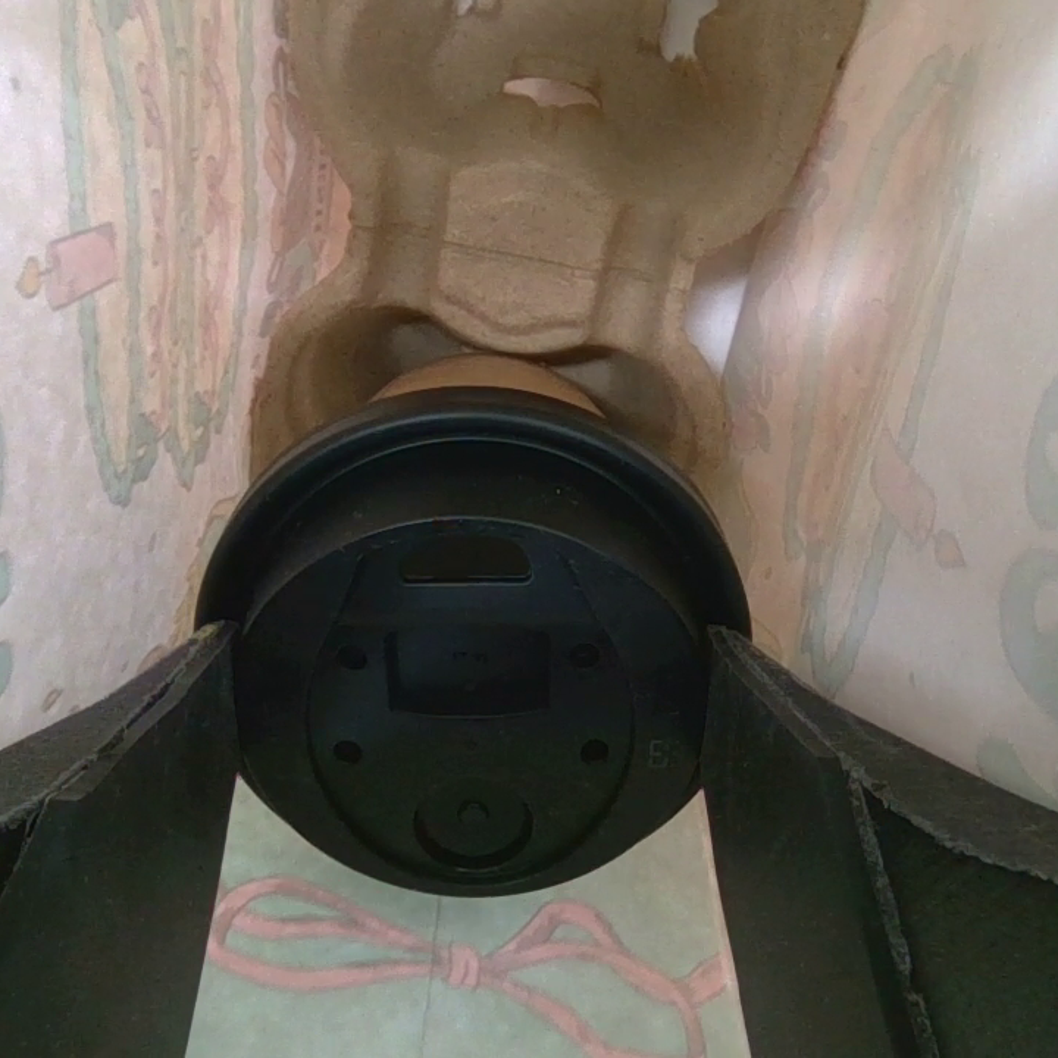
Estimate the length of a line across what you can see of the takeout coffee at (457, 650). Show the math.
Real size ≈ 8.0 cm
Edge pixels: (256, 792), (690, 488)
Size in the image = √((690 - 256)² + (792 - 488)²) = 530 px
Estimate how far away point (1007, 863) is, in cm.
6.5
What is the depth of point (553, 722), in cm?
14.1
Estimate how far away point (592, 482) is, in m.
0.139
